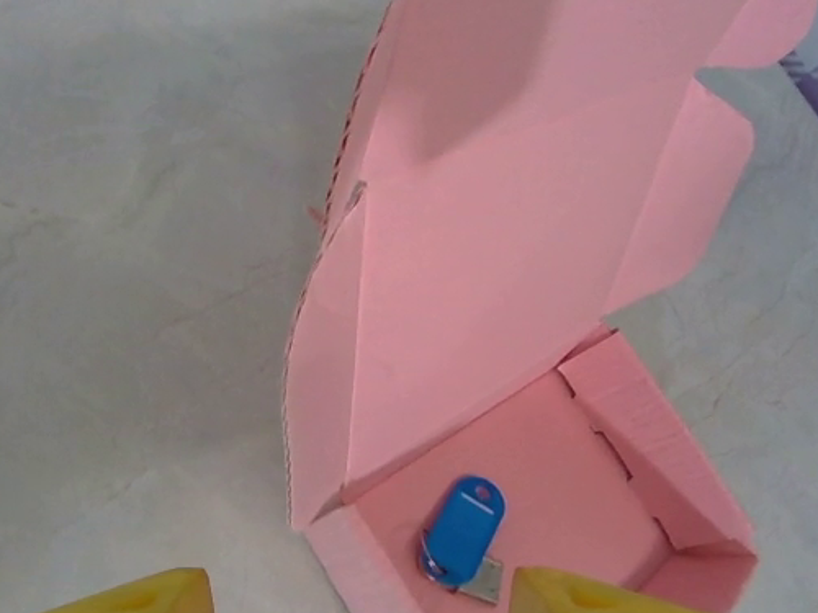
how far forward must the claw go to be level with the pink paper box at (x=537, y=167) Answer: approx. 108 millimetres
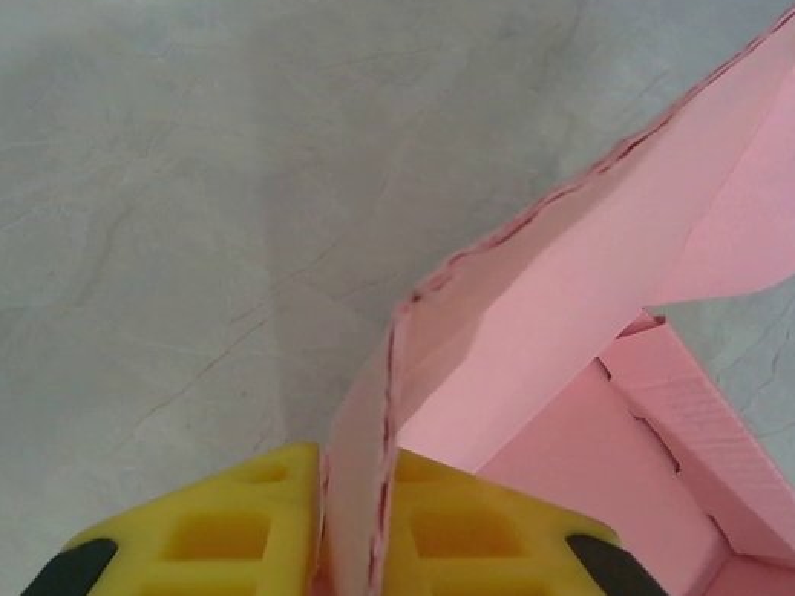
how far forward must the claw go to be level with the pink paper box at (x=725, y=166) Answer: approx. 82 millimetres
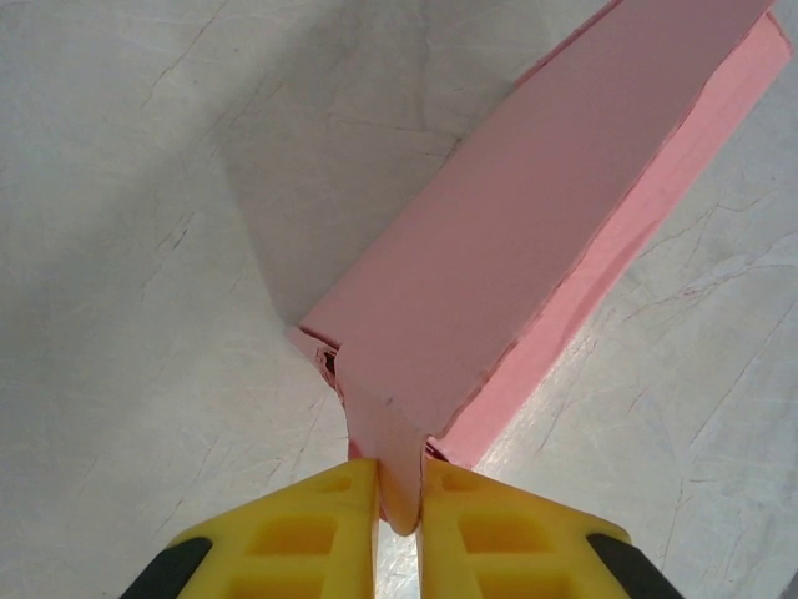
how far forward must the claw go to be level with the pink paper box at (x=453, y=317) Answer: approx. 5 millimetres
